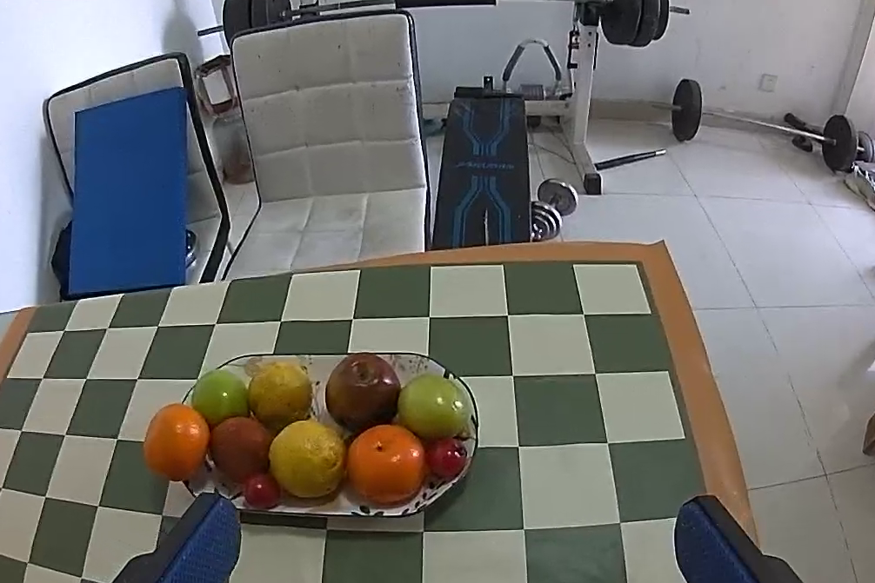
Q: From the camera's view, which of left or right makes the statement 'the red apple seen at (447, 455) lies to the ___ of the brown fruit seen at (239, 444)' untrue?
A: Left
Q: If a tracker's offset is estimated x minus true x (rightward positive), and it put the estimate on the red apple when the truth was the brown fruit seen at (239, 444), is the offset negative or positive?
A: Positive
